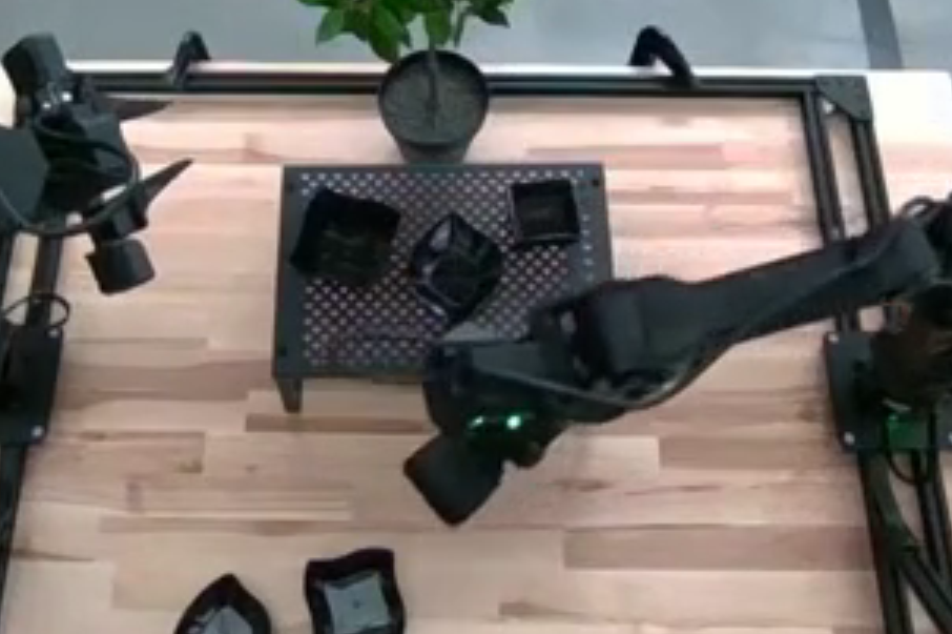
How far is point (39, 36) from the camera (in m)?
0.657
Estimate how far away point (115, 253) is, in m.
0.676
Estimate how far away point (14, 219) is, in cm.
63.9
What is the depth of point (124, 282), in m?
0.679
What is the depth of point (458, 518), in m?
0.736
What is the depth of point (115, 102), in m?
0.703
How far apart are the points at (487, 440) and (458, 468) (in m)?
0.041
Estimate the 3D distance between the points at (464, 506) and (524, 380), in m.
0.122
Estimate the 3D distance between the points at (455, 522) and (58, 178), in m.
0.369
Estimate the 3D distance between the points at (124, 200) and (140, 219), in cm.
1.7
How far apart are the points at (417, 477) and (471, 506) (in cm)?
4.4
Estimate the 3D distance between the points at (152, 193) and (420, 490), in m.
0.292
